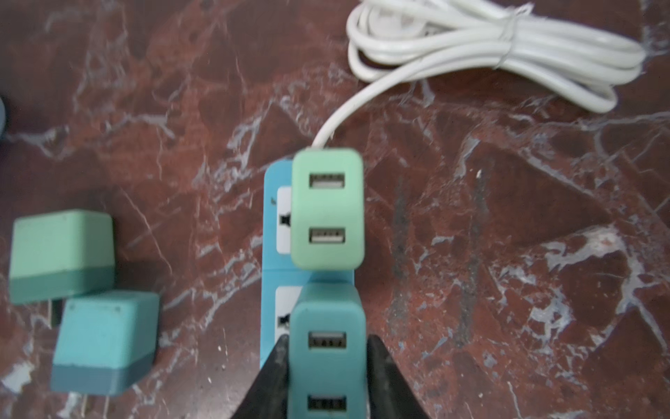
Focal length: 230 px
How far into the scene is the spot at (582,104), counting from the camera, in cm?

14 cm.

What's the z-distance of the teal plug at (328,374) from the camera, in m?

0.08 m.

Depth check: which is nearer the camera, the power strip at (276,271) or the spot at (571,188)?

Should be the power strip at (276,271).

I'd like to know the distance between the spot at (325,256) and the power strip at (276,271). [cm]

It comes to 5 cm.

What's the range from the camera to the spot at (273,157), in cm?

The spot at (273,157) sits about 16 cm away.

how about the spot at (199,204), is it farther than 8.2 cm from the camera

yes

